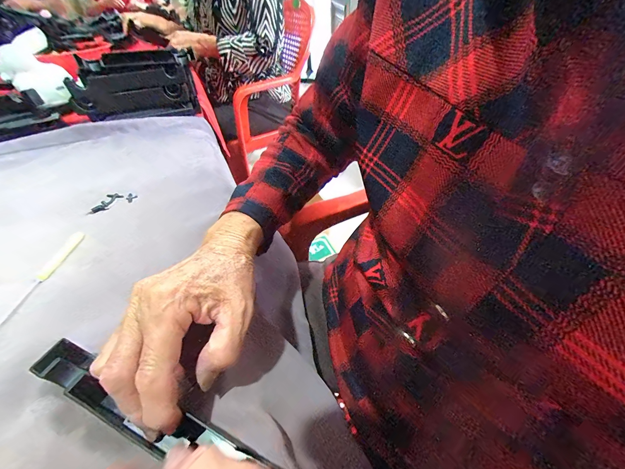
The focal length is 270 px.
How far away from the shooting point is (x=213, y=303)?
0.181 meters

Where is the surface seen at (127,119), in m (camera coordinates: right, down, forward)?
(-0.337, -0.209, 0.484)

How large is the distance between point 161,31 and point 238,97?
285 mm

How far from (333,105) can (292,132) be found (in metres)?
0.057

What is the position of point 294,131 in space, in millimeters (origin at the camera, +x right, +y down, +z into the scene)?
(-20, -119, 309)

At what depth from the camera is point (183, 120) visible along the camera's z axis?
52.8 cm

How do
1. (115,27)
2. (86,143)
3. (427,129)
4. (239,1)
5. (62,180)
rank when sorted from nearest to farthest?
(427,129)
(62,180)
(86,143)
(239,1)
(115,27)

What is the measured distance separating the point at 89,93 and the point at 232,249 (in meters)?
0.483

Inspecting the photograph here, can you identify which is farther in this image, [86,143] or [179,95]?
[179,95]

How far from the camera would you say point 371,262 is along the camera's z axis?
0.237m

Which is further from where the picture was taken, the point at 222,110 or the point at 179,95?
the point at 222,110

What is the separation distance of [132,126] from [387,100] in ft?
1.598

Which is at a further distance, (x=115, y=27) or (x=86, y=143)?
(x=115, y=27)

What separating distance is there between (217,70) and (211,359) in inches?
37.87

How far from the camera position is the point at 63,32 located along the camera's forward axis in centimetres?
107.0

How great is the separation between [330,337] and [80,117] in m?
0.597

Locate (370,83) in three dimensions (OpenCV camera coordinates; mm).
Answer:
(44, -114, 201)

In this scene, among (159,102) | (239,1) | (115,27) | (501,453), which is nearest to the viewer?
(501,453)

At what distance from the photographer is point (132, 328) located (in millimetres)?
161

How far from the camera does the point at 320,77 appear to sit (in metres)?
0.283

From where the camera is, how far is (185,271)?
18.3 cm

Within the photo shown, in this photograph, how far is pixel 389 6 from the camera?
17.9 centimetres

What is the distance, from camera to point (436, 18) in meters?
0.164
